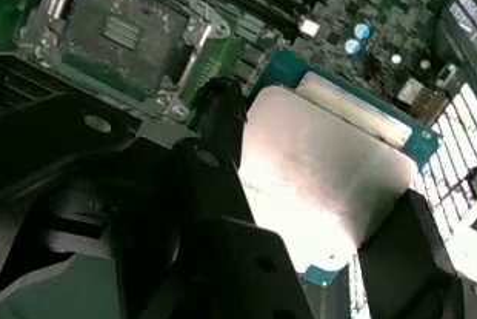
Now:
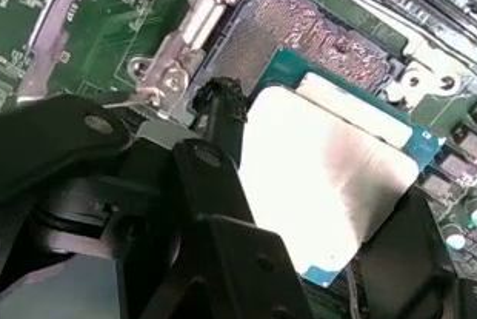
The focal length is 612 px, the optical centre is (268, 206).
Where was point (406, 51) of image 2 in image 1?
[190, 11]
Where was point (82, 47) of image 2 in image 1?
out of view
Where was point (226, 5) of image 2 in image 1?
out of view
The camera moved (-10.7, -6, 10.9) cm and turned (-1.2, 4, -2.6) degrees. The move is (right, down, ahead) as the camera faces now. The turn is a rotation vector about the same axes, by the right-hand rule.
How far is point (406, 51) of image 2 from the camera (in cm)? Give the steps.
In image 1: (190, 11)
Lens distortion: small
Corrected for the turn = (190, 11) rotated by (1.2, -4, 2.6) degrees = (155, -10)
Parallax in x = 155 − 406 = -251 px
Pixels from centre = 155 − 268 = -113 px
Depth = (focal length × move right − pixels from centre × move ahead) / parallax = (612 × (-10.7) − (-113) × 10.9) / (-251) = (-6548.4 − (-1231.7)) / (-251) = -5316.7 / (-251) = 21.2 cm
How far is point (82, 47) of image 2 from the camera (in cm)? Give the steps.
In image 1: out of view, so can't triangulate
Estimated depth ≈ 21.5 cm
